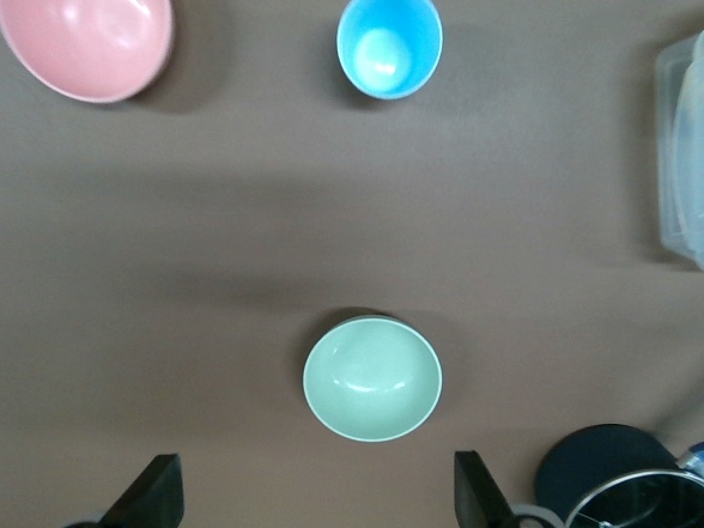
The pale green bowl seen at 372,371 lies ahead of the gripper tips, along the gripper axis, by 13.0 inches.
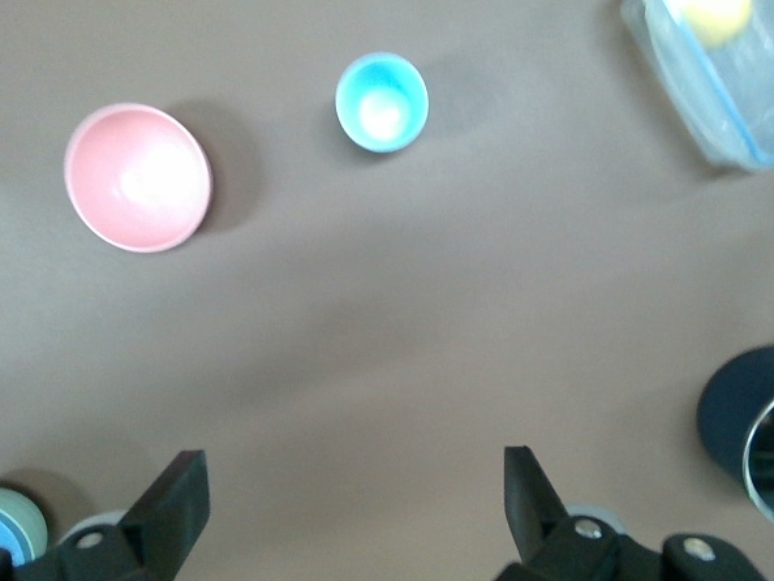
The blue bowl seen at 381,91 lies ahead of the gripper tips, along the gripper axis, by 13.6 inches.
